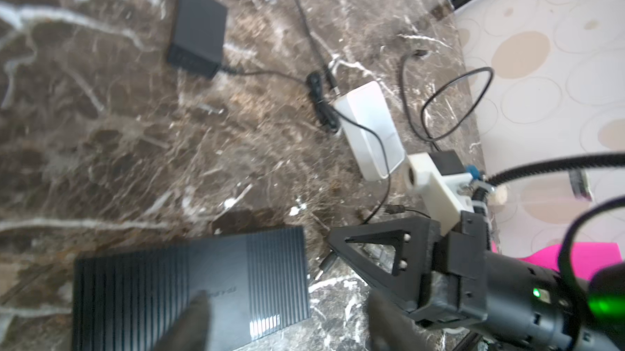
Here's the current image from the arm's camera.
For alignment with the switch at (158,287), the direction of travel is left.
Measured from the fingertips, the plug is 147mm away.
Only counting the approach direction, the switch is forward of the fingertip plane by 27mm.
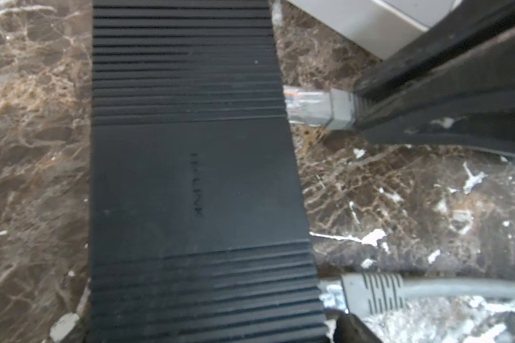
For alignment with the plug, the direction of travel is right.
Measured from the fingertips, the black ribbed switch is 49mm away.
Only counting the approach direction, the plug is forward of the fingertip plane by 50mm.
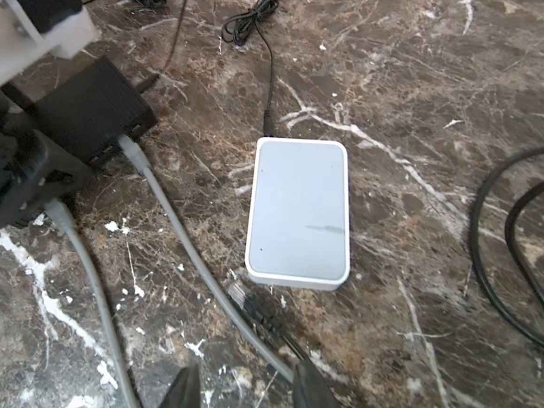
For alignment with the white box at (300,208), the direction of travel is right.
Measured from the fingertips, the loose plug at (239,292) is 122mm away.
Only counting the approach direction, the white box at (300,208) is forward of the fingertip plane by 137mm.
